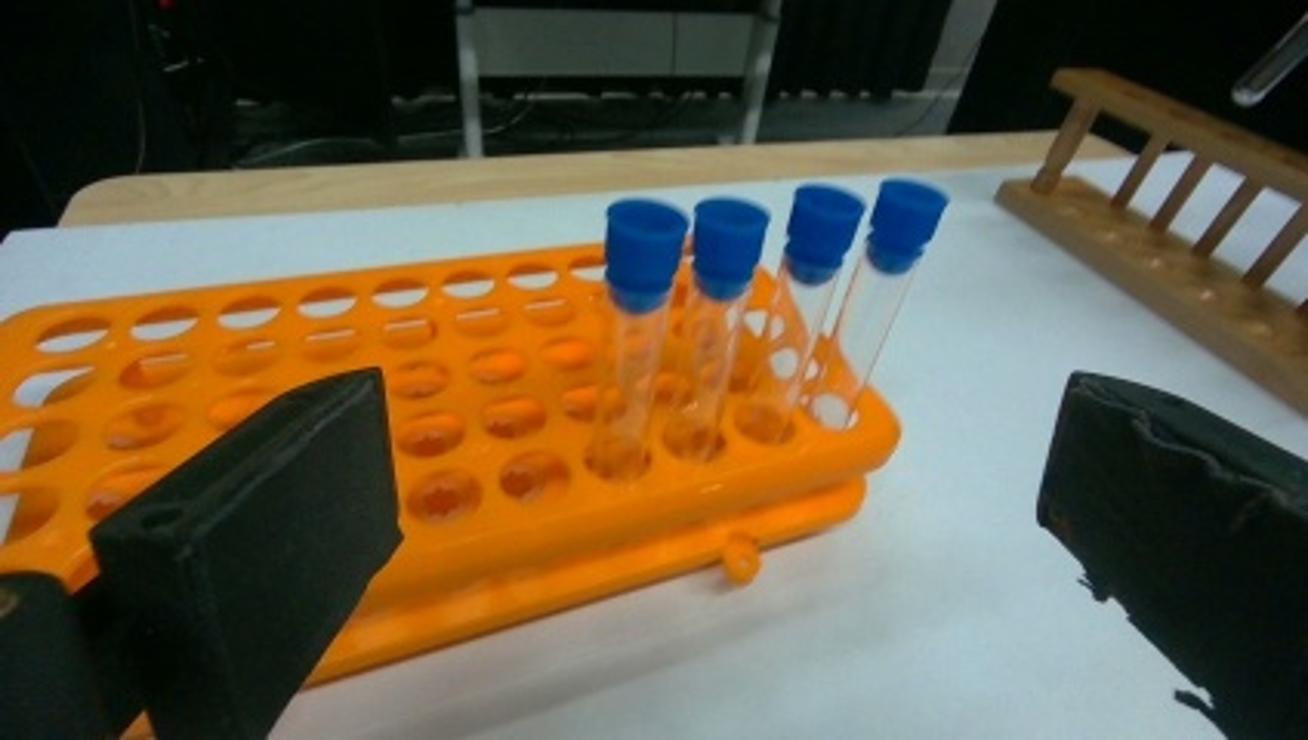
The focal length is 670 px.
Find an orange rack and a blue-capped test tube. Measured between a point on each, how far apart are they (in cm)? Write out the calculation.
Orange rack: at (134, 374), depth ≈ 18.7 cm
Blue-capped test tube: at (729, 217), depth ≈ 14.5 cm
Difference across the image ≈ 16.7 cm
Depth difference = 18.7 - 14.5 = 4.2 cm
Total distance = √(difference across the image² + depth difference²) = √(16.7² + 4.2²) = 17.2 cm
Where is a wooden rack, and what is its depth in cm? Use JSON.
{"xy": [1213, 300], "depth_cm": 35.0}
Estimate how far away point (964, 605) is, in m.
0.211
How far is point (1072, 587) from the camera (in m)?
0.221
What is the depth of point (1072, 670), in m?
0.199
